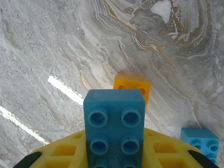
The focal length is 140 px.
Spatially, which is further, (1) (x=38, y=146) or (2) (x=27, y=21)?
(1) (x=38, y=146)

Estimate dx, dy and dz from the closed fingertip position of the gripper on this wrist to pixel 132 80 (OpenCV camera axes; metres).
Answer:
(0.019, -0.039, 0.042)

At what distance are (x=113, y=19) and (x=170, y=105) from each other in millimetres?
113

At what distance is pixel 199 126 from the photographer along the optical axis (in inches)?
6.25

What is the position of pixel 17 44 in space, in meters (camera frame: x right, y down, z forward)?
(-0.110, -0.046, 0.158)

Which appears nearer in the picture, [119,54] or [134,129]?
[134,129]

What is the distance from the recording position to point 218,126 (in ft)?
0.513

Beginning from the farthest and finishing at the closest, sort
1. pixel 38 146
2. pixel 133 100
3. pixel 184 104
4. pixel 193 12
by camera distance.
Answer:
pixel 38 146 > pixel 184 104 > pixel 193 12 > pixel 133 100

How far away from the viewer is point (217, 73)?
144mm

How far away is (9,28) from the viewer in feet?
0.507

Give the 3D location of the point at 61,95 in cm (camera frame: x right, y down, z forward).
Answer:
(-6.2, 1.3, 16.6)

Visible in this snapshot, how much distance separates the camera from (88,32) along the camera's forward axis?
14.7 centimetres

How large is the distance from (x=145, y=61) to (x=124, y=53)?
24 millimetres

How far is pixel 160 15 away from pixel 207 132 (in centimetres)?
13.8

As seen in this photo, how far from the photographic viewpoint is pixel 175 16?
0.136 metres

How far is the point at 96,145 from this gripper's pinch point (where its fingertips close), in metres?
0.020

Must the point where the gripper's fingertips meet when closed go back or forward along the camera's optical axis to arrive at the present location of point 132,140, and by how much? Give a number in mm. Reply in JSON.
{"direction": "back", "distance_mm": 21}

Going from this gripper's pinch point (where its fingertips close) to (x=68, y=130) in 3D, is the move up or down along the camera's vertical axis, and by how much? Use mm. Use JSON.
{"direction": "down", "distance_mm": 25}

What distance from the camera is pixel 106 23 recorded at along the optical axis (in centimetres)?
14.4

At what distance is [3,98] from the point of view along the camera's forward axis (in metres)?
0.175

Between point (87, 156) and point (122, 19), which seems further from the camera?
point (122, 19)

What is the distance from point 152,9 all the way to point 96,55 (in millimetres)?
74

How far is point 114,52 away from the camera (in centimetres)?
14.9

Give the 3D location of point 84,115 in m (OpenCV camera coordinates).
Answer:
(-0.015, 0.017, 0.074)

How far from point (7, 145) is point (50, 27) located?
0.173 metres

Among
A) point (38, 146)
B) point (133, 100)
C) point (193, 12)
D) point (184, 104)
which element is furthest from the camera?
point (38, 146)
